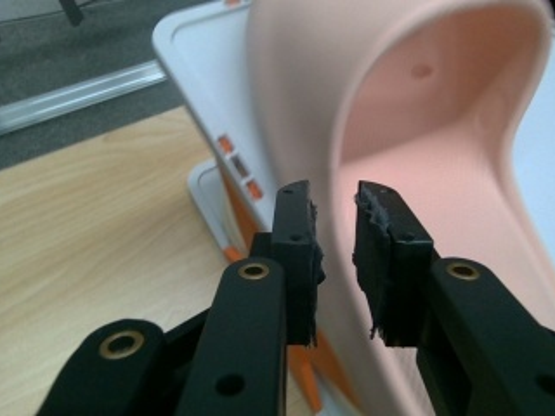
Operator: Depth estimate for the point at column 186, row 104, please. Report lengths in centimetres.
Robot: It's roughly 18.8 centimetres from the lens.
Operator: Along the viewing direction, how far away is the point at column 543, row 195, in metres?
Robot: The point at column 543, row 195 sits about 0.183 metres away.
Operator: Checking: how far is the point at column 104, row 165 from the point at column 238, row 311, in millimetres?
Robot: They're about 333 millimetres apart.
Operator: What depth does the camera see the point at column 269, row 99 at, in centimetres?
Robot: Its depth is about 17.2 centimetres.
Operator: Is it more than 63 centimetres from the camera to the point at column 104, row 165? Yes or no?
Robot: no
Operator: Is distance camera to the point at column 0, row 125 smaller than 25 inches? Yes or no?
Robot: no
